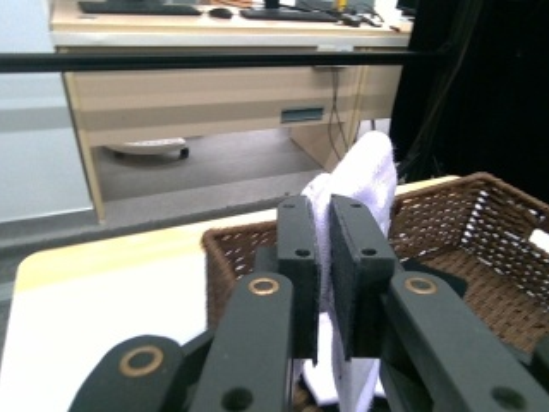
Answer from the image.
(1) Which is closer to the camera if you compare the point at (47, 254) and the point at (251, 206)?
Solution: the point at (47, 254)
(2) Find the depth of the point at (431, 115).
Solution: 1.54 m
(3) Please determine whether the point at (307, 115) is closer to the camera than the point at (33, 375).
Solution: nope
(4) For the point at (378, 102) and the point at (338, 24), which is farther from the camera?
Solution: the point at (378, 102)
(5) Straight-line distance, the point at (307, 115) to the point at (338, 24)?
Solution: 0.40 m
